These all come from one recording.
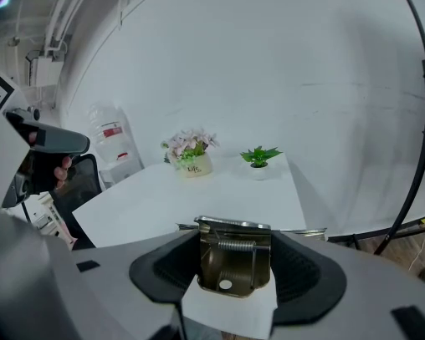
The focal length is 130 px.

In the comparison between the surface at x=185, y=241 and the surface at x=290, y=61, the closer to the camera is the surface at x=185, y=241.
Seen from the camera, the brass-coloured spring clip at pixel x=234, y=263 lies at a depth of 0.09 m.
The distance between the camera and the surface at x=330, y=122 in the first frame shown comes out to 0.41 m.
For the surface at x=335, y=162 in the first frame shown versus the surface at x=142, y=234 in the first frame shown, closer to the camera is the surface at x=142, y=234 in the first frame shown.
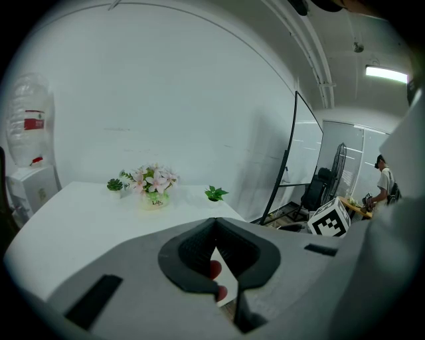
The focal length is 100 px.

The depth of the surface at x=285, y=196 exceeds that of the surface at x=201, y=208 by 1.54 m.
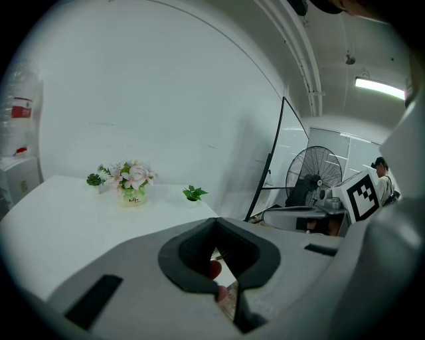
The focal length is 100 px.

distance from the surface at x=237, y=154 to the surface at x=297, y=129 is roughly 0.93 m
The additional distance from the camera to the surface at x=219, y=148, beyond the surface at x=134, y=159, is 0.35 m.
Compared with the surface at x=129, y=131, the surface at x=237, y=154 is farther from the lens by 0.55 m.
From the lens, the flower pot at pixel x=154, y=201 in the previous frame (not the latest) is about 0.35 m away.
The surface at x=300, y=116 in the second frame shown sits 0.72 m from the camera.
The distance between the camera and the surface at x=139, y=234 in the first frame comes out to 0.26 m.
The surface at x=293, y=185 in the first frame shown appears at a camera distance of 0.28 m.
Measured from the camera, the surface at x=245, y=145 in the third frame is 1.04 m away.
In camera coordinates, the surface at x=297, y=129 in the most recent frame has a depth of 1.03 m.
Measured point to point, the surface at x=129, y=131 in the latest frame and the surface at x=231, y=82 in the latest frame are 0.90 m apart.
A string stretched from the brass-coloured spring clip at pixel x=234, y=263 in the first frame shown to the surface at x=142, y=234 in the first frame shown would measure 0.26 m.
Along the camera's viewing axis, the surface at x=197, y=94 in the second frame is 0.57 m out.
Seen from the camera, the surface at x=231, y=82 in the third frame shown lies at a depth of 0.73 m.
